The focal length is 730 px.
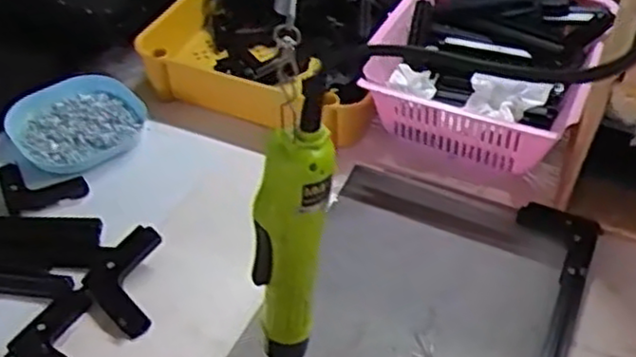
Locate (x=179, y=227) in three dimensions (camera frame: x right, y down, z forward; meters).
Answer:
(-0.127, 0.045, 0.676)

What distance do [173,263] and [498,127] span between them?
32.4 cm

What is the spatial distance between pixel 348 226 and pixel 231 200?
0.371 feet

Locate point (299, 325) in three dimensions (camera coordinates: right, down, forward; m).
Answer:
(-0.012, 0.092, 0.462)

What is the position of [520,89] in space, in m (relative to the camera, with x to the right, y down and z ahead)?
(0.202, -0.088, 0.725)

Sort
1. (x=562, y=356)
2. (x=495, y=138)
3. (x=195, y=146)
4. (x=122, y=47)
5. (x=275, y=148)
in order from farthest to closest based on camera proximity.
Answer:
1. (x=122, y=47)
2. (x=195, y=146)
3. (x=495, y=138)
4. (x=562, y=356)
5. (x=275, y=148)

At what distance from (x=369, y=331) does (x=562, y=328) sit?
0.163 meters

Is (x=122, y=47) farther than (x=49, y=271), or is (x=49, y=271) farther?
(x=122, y=47)

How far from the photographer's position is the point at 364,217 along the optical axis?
0.694 meters

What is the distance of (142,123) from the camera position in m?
0.787

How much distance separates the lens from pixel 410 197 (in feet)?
2.406

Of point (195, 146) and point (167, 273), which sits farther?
point (195, 146)

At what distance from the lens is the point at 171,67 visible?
793 millimetres

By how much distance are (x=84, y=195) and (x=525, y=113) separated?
1.474 ft

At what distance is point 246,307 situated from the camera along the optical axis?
607mm

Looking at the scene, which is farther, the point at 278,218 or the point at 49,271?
the point at 49,271

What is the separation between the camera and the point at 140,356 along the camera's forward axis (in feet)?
1.956

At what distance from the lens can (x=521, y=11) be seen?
0.818 metres

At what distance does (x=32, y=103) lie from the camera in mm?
810

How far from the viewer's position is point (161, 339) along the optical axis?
0.606 metres

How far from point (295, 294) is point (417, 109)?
0.323 m

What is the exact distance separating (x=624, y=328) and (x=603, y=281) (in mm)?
48

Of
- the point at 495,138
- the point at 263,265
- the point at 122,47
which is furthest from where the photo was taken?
the point at 122,47
